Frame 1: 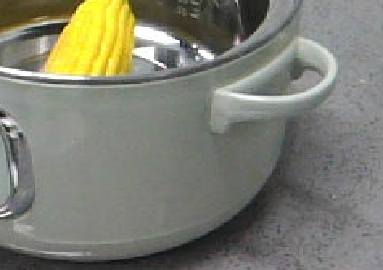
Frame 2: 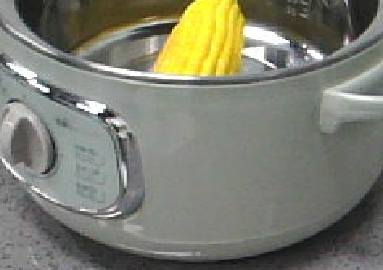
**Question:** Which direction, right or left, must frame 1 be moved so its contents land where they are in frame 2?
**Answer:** right

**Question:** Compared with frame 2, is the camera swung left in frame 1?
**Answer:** no

